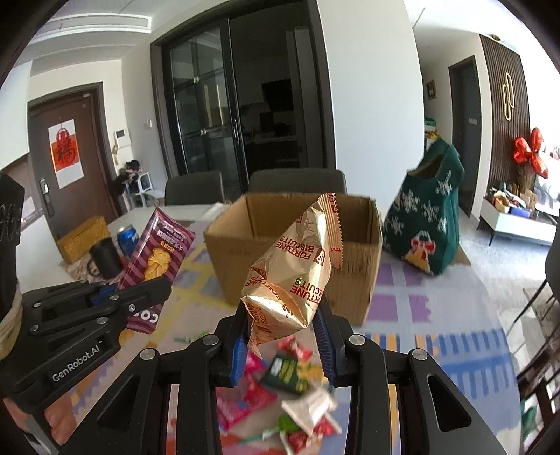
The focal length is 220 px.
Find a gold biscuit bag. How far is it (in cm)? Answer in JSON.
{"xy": [286, 281], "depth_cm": 9.0}
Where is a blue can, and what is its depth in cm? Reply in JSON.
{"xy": [127, 236], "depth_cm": 44.9}
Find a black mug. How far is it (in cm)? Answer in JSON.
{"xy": [104, 253], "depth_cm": 43.1}
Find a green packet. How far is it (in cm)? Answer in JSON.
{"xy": [280, 375], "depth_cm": 23.0}
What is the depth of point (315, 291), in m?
0.088
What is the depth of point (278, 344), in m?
0.285
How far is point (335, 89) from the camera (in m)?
1.066
